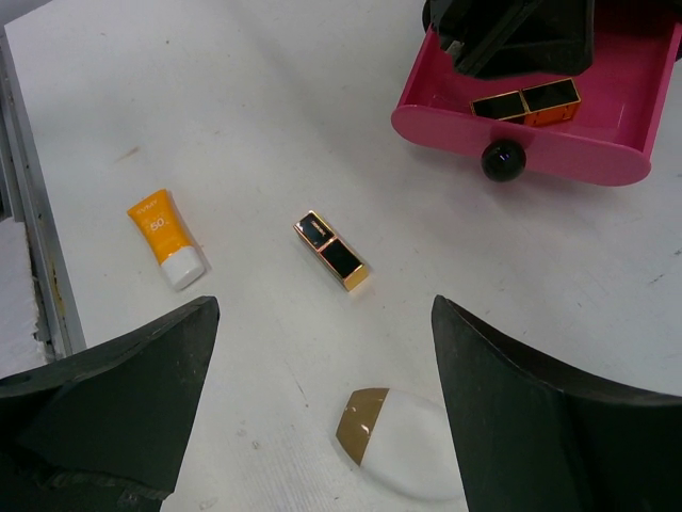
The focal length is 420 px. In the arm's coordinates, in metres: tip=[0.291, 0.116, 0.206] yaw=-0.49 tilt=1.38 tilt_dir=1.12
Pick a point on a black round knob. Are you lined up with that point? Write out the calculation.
Black round knob: pixel (503, 160)
Where the gripper would land if it went straight down: (368, 395)
Offset right in the picture ≈ 0.103 m
Offset up in the picture ≈ 0.142 m
Picture right, in the arm's axes = (cos(yaw), sin(yaw)) = (cos(-0.49), sin(-0.49)) = (0.882, -0.471)
Picture up, in the arm's axes = (-sin(yaw), cos(yaw)) = (0.471, 0.882)
Move = offset right * picture right + offset up * picture up = 0.103 * (0.882, -0.471) + 0.142 * (0.471, 0.882) = (0.158, 0.077) m
Target = tip + move = (0.291, 0.116) + (0.158, 0.077) = (0.449, 0.193) m
Length of the move = sqrt(0.158^2 + 0.077^2) = 0.176 m
Lined up (within 0.02 m)? 0.176 >= 0.02, so no
